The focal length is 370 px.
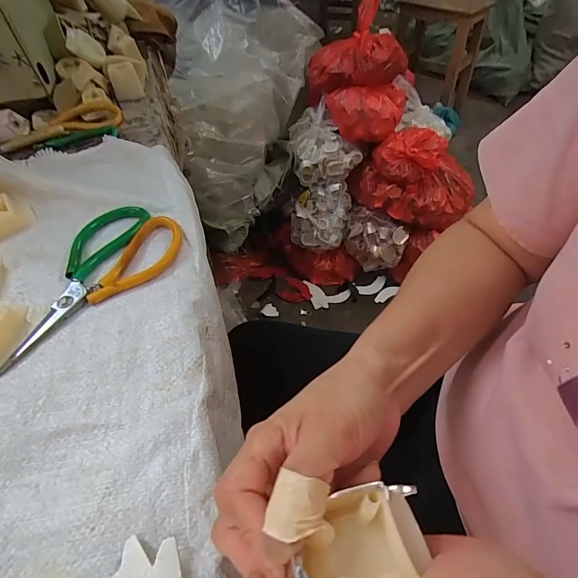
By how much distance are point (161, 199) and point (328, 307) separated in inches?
32.76

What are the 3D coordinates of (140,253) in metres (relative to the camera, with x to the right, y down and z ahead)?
(-0.144, -0.034, 0.363)

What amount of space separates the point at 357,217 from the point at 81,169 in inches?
33.49

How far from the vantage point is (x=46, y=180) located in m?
0.413

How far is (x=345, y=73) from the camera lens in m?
1.024

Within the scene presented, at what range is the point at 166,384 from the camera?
282 mm

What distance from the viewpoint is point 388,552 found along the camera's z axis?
157mm

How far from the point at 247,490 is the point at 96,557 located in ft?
0.401

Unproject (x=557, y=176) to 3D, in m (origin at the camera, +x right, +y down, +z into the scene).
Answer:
(0.162, -0.068, 0.217)

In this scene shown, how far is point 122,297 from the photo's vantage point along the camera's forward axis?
1.076ft

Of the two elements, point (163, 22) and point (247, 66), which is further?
point (247, 66)

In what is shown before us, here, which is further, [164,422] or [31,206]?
[31,206]

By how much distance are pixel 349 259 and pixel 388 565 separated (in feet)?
3.579

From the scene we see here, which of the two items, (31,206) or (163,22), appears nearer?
(31,206)

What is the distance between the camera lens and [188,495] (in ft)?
0.764

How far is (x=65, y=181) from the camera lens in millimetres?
412

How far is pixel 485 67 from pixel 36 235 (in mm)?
2644

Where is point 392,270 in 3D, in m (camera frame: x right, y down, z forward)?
(0.335, -0.059, 1.182)

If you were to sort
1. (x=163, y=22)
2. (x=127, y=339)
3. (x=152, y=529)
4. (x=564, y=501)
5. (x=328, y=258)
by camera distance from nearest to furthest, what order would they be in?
(x=564, y=501) → (x=152, y=529) → (x=127, y=339) → (x=163, y=22) → (x=328, y=258)

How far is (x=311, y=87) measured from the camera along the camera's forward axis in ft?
3.554

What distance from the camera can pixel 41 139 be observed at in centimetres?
47.4

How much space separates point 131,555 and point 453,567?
17.3cm

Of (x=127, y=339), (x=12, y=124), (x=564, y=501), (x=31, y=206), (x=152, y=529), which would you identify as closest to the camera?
(x=564, y=501)
